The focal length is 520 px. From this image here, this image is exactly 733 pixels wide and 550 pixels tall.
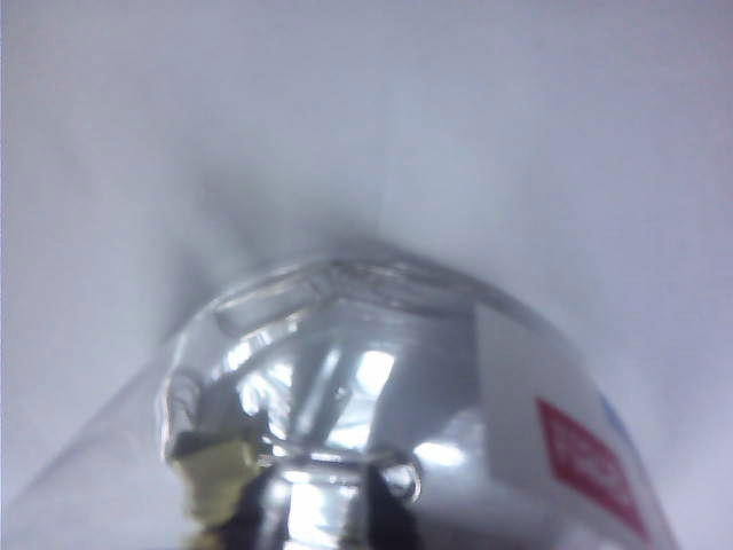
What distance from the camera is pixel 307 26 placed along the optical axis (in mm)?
81

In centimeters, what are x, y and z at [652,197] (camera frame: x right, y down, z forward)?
(4.5, -1.3, 8.4)

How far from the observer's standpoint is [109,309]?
10.6cm

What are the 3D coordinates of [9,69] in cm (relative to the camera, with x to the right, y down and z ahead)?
(-6.2, -3.5, 8.8)

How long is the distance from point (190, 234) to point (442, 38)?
0.056 m

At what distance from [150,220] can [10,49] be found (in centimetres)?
3.5

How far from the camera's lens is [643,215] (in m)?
0.086

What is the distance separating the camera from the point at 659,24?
75mm

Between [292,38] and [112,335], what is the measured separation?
7.0 cm

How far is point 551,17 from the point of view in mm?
76

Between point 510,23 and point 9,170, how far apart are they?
90 mm

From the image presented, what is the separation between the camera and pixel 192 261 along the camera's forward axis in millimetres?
99

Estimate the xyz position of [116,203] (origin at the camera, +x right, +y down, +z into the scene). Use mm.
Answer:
(-48, -13, 96)

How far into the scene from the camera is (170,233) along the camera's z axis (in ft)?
0.319

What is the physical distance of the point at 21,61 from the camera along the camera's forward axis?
0.287 feet

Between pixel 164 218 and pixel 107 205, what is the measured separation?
0.011 metres

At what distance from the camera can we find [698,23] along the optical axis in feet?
0.245
